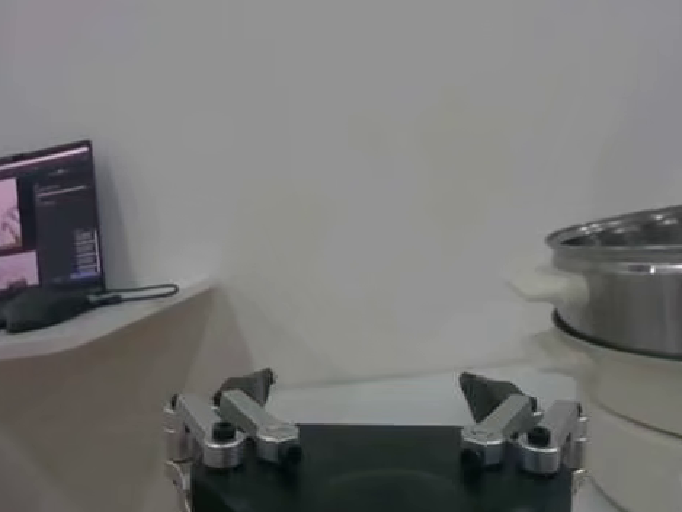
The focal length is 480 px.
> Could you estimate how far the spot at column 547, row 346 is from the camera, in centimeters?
roughly 41.2cm
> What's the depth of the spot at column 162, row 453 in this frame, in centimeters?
roughly 86.0cm
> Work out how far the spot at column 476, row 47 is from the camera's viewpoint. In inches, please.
roughly 27.4in
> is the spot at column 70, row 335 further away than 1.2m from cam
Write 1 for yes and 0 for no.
0
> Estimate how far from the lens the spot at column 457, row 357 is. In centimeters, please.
roughly 74.0cm
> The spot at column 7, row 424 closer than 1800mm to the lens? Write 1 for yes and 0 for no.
1
